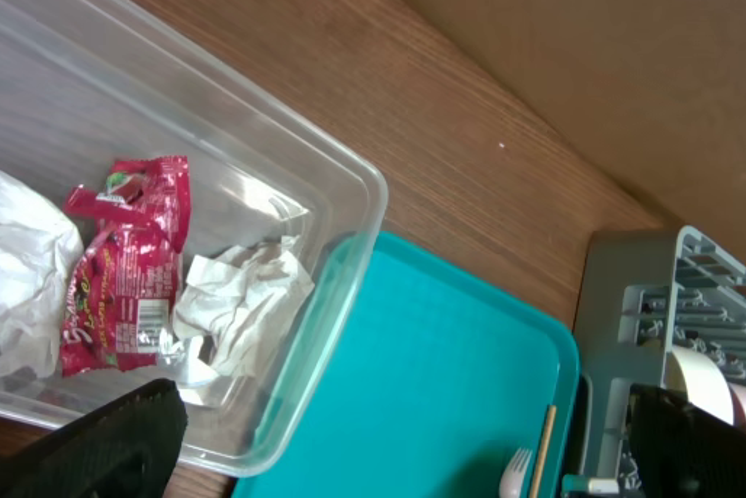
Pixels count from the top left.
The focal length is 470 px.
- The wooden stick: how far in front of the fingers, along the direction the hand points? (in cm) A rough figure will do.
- 28 cm
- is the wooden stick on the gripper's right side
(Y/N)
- Y
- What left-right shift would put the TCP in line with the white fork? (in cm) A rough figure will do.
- right 10 cm
